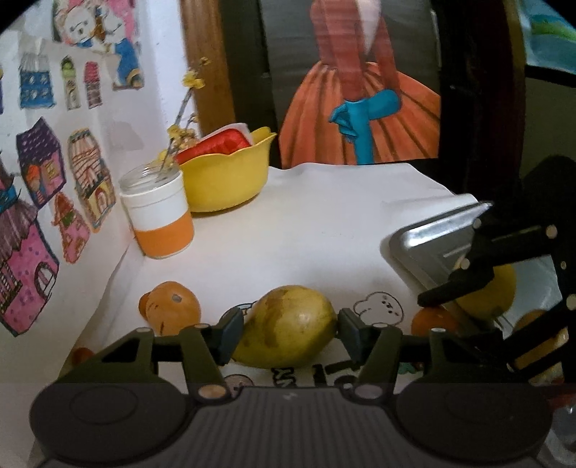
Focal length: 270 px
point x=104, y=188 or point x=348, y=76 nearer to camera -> point x=104, y=188
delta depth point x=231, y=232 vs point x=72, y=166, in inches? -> 6.7 in
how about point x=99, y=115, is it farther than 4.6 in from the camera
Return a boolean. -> true
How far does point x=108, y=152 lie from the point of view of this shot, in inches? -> 9.9 in
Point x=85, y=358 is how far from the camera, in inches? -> 6.1 in
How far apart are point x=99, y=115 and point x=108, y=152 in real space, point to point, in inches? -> 1.9 in
